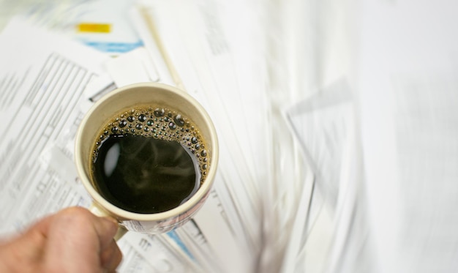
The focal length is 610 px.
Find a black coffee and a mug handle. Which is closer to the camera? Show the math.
Black coffee: pixel (149, 159), depth ≈ 39.6 cm
Mug handle: pixel (105, 214), depth ≈ 33.4 cm
Depths: 33.4 < 39.6
Answer: mug handle
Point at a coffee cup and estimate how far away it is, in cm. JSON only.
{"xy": [146, 125], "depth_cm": 39.5}
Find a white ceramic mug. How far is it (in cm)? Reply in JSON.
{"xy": [127, 103], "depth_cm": 37.8}
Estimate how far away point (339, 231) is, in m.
0.41
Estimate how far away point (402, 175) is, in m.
0.41
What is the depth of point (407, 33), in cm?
43.2
